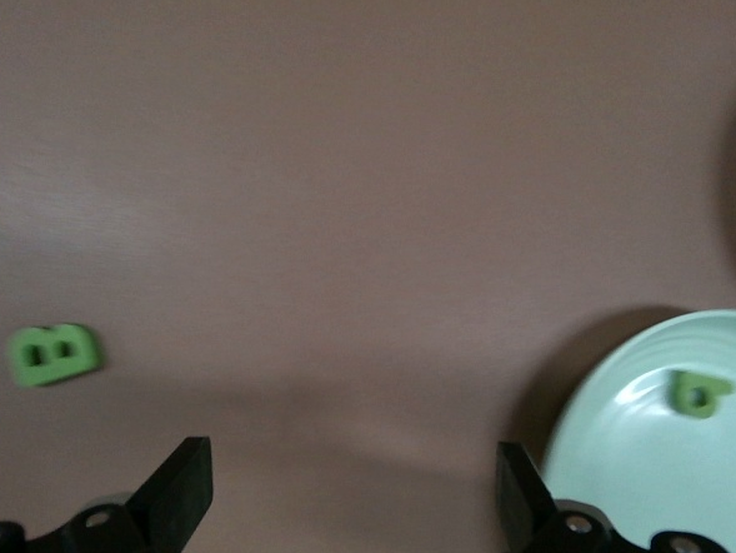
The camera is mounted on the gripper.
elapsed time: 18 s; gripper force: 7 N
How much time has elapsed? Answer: 18 s
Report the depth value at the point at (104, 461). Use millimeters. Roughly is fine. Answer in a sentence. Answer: The point at (104, 461) sits about 223mm away.
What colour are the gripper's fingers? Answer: Black
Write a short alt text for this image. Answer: A gripper's two fingers reach over a brownish surface with a round dish and two letter-shaped pieces.
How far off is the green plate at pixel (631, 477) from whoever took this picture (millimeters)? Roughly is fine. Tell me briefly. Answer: Depth: 250mm.
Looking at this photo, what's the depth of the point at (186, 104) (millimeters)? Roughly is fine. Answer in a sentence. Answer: I'd estimate 238mm.
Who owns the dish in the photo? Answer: The photo doesn't show who owns it, so I can't tell.
